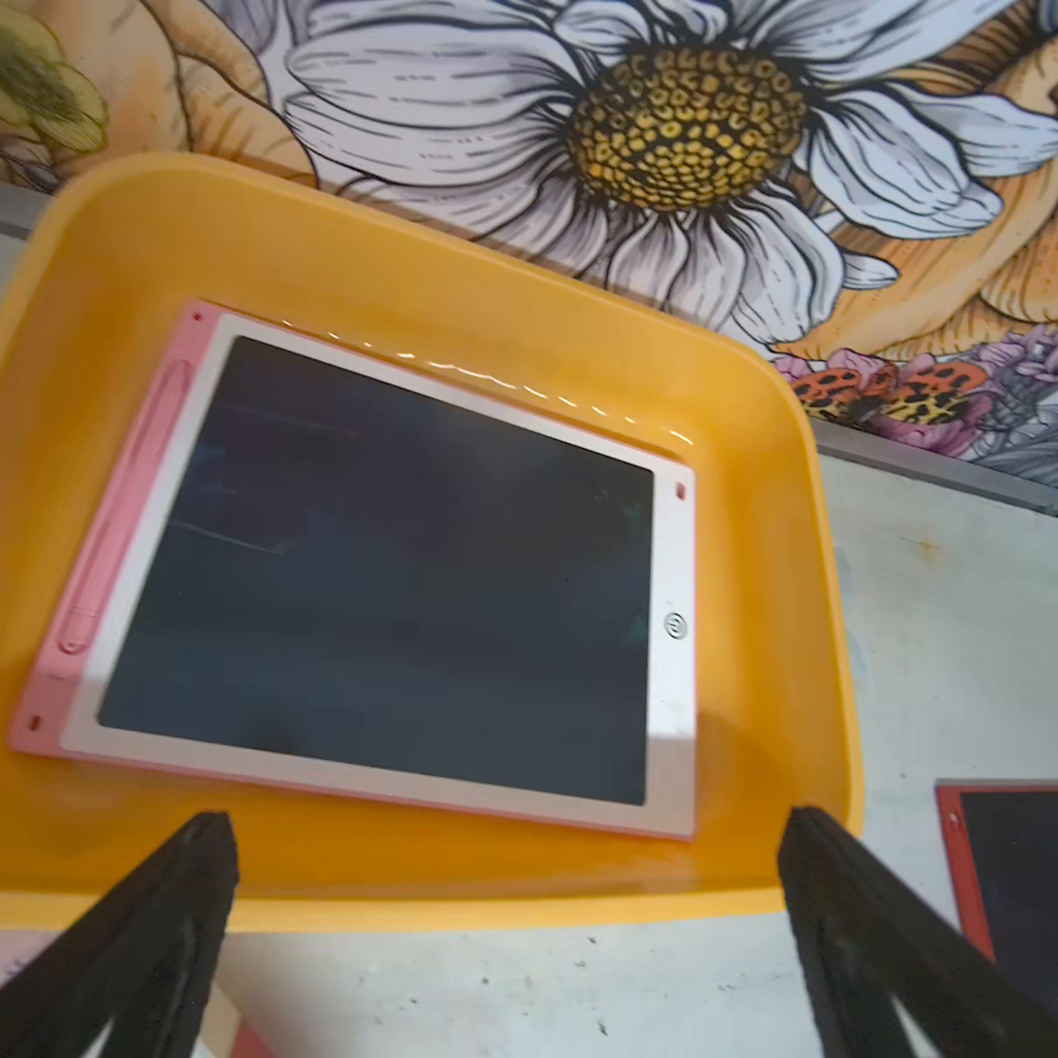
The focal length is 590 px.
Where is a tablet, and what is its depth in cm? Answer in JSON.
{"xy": [377, 600], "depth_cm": 26.8}
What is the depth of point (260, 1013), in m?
0.21
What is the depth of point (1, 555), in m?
0.21
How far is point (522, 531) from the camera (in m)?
0.30
